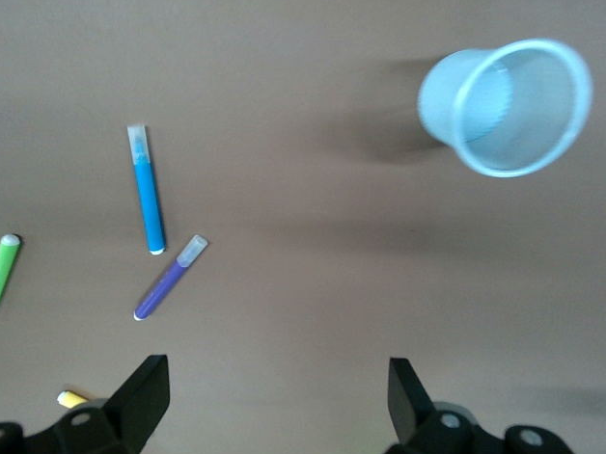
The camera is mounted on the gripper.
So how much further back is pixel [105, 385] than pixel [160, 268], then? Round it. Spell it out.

seven centimetres

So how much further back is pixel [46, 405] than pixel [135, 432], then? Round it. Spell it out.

thirty-eight centimetres

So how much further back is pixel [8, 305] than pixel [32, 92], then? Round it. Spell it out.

ten centimetres

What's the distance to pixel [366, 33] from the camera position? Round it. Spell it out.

thirty-two centimetres

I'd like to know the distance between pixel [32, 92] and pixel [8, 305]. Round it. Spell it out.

twenty-six centimetres

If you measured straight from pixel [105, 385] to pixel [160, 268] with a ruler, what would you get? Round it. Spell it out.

twenty centimetres

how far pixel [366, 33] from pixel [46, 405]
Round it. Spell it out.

sixty centimetres

